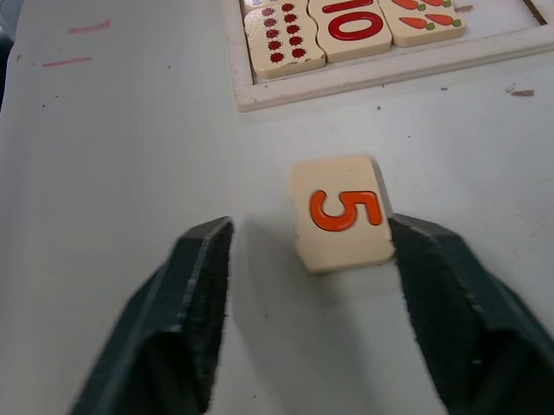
[request] Width across the tile at <343, 231>, please.
[reply] ~2.7 centimeters.
[request] How far into the scene is the puzzle board at <503, 30>, counting from the camera?
[reply] ~13.0 centimeters.
